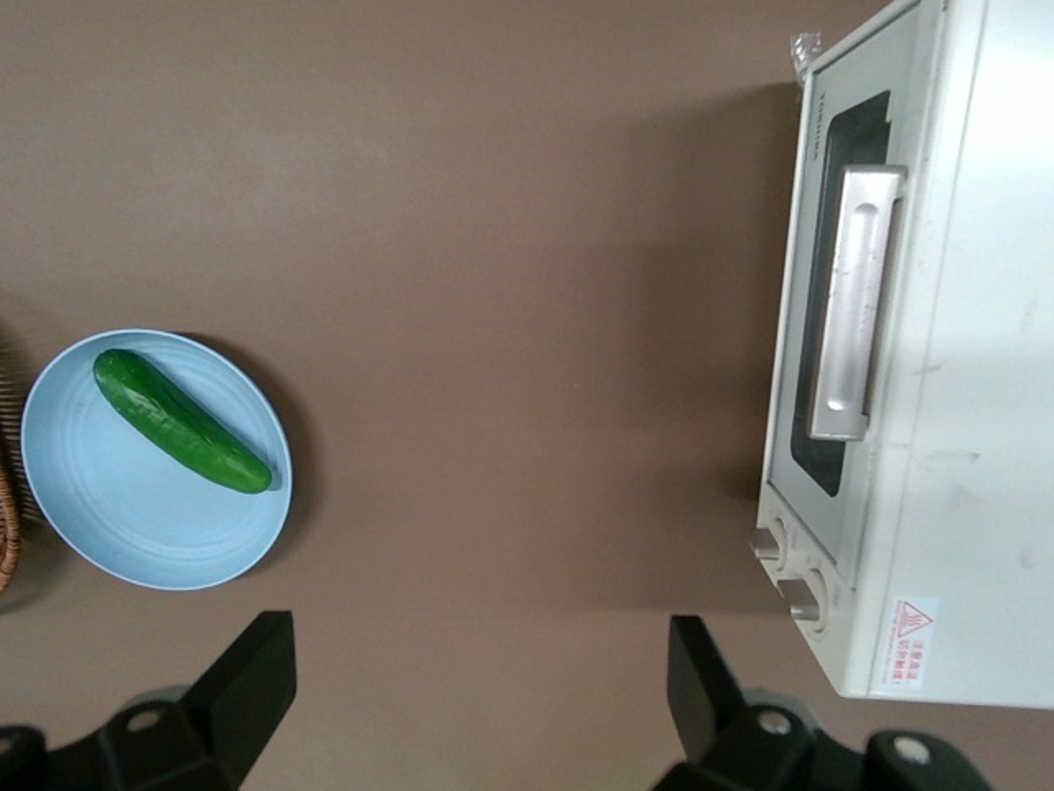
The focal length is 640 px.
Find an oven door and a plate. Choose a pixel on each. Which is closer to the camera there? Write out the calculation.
Oven door: at (832, 305), depth ~ 30.3 cm
Plate: at (97, 511), depth ~ 52.7 cm
Comparison: 30.3 < 52.7
Closer to the camera: oven door
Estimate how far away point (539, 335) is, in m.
0.500
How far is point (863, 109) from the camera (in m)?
0.341
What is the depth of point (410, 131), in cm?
46.8
